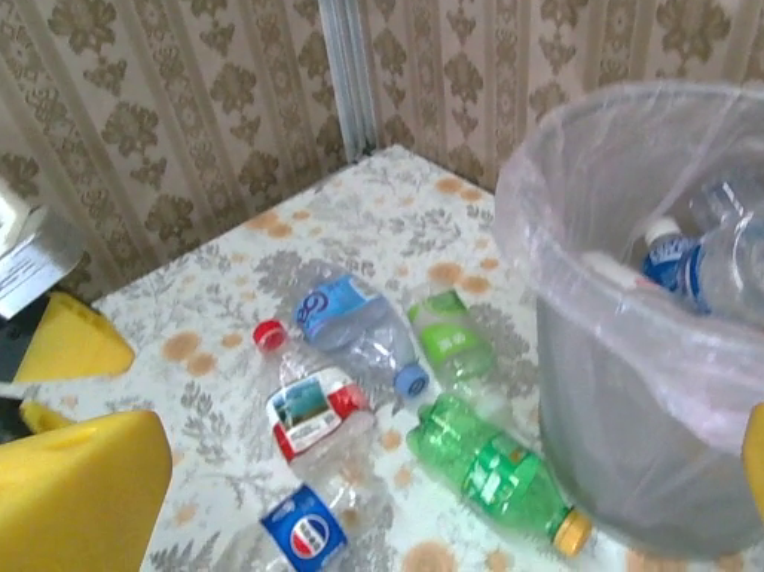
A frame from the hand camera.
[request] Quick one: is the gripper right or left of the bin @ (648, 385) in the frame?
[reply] Left
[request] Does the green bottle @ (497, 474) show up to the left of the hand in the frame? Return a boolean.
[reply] False
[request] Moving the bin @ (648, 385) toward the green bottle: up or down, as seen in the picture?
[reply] Down
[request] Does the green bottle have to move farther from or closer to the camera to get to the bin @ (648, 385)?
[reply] Closer
